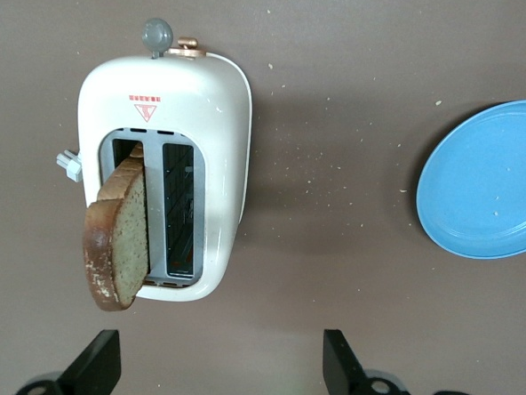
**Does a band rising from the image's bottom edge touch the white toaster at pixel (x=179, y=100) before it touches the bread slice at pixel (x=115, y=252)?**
No

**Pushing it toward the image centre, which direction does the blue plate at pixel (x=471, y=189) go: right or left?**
Left

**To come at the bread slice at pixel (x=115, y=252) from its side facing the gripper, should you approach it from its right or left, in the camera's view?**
Right

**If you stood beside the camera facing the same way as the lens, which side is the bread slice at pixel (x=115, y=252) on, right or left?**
Left

